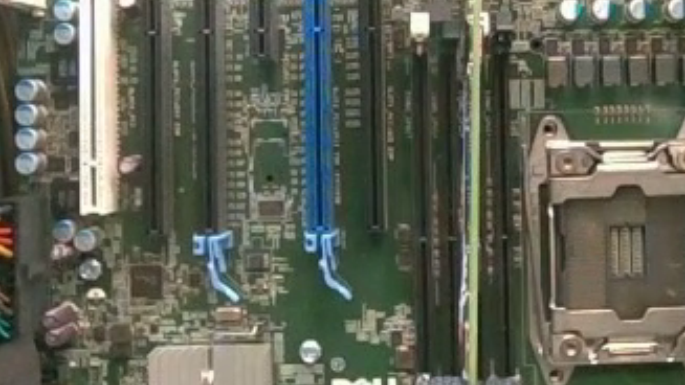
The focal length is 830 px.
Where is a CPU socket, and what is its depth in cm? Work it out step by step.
Location: (629, 260)
Opposite edges: (625, 141), (632, 362)
Span in pixels = √((632 - 625)² + (362 - 141)²) = 221 px
Actual span ≈ 8.5 cm
Distance from the camera = focal length × actual span / span in pixels = 830 × 8.5 / 221 = 31.9 cm
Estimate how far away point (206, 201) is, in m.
0.312
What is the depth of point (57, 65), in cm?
31.7
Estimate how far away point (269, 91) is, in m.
0.321
